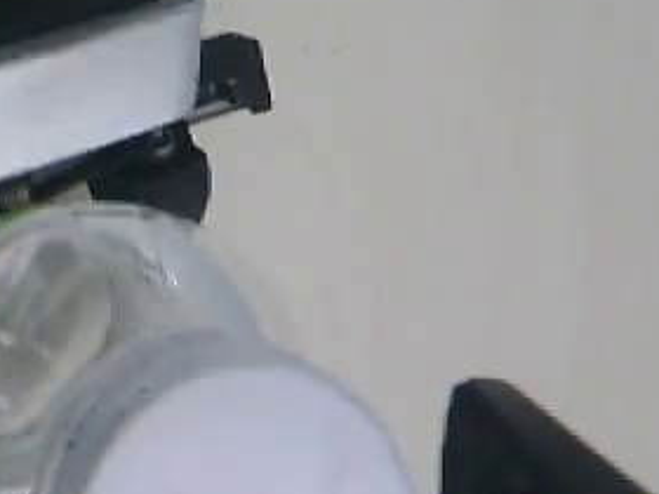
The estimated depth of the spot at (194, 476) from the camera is 12 cm.
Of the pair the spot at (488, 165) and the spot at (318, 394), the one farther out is the spot at (488, 165).
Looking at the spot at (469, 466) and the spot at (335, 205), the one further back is the spot at (335, 205).
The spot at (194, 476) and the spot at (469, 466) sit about 3 cm from each other.
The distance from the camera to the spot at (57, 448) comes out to 13 cm.
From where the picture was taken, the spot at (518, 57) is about 45 cm away.
